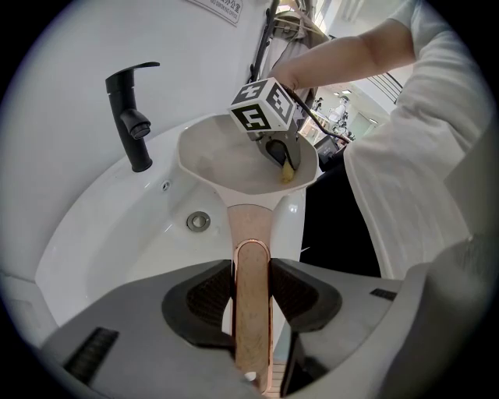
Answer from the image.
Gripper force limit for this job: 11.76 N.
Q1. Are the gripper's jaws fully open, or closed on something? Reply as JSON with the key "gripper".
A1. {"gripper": "closed on something"}

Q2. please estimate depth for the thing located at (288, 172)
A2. 10.6 inches

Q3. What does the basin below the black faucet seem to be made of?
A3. It seems to be made of glossy white ceramic.

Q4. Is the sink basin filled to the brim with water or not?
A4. No, the sink basin is not filled to the brim.

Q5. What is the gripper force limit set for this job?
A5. The gripper force limit is 11.76 N.

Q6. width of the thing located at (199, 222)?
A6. 2.4 inches

